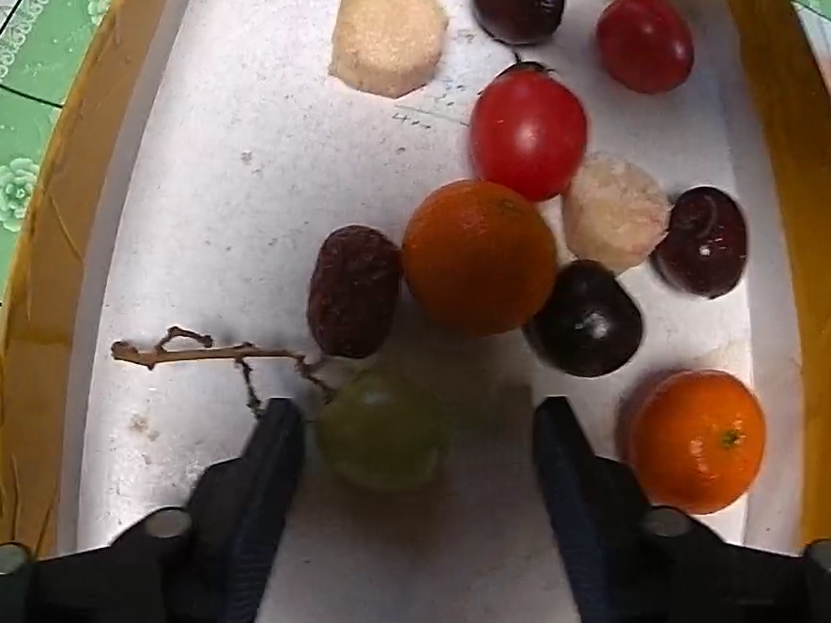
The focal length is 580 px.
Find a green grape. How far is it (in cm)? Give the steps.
Location: (379, 433)
Edge pixels: (329, 400), (436, 466)
Size in pixels = sqrt((436 - 329)^2 + (466 - 400)^2) = 126 px
Actual size ≈ 2.6 cm
Depth = focal length * actual size / size in pixels = 580 * 2.6 / 126 = 12.0 cm
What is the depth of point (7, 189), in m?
0.126
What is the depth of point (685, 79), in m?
0.161
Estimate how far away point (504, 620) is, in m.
0.121
